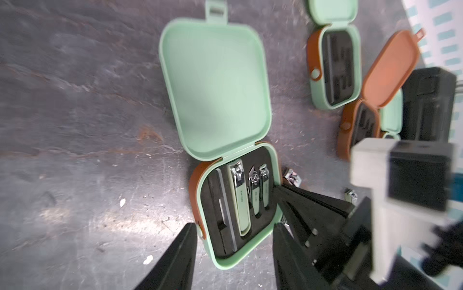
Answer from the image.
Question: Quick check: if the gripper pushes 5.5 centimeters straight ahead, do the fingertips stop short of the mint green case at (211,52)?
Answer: Yes

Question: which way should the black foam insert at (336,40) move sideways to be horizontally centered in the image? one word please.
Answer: Left

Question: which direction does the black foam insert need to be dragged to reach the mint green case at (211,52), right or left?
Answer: Left

